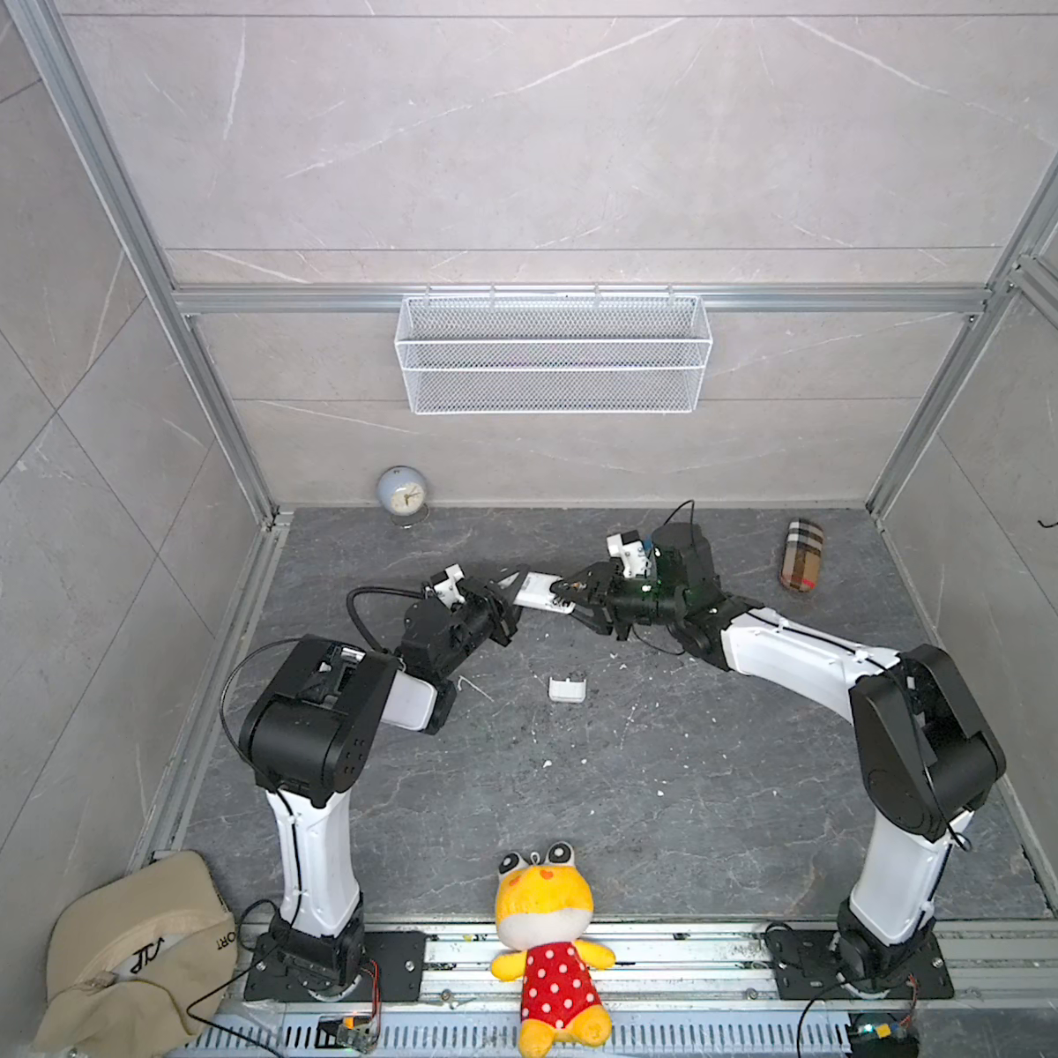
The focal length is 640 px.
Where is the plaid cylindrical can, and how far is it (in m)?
(802, 558), 1.114 m
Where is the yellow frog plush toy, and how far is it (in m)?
(544, 899), 0.727 m
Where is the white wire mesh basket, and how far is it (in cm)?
(458, 361), 90.0 cm
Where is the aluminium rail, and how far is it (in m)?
(693, 966), 0.763 m
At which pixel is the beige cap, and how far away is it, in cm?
(143, 960), 75.2 cm
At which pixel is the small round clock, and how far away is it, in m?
(401, 490), 1.157 m
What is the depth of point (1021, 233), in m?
0.87
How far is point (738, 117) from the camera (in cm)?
77.2
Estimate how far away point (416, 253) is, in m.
0.90
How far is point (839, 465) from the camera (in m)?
1.20
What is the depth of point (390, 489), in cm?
116.2
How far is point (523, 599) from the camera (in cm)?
88.2
